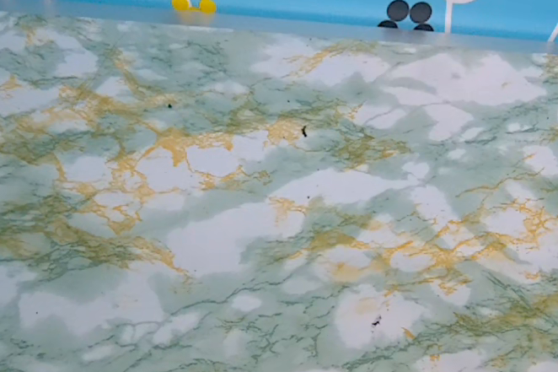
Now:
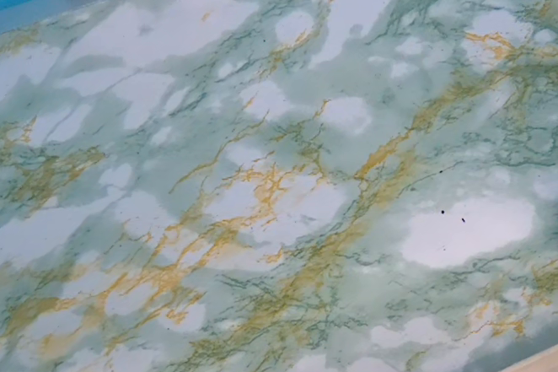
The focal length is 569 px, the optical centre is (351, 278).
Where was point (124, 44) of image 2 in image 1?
[438, 80]
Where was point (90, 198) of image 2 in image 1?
[393, 176]
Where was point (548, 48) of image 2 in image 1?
out of view
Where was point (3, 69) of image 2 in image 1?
[343, 62]
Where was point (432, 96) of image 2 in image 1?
out of view
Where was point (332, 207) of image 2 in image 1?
out of view
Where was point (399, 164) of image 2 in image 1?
out of view
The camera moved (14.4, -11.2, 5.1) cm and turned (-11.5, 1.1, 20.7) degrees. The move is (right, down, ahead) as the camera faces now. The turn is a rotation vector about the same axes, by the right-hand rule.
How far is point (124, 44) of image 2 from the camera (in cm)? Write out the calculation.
Same point in image 1: (438, 80)
Lens distortion: small, but non-square pixels can throw off triangulation
Estimated depth ≈ 38.8 cm
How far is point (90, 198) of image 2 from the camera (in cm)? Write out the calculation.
Same point in image 1: (393, 176)
Lens distortion: small, but non-square pixels can throw off triangulation
Estimated depth ≈ 35.4 cm
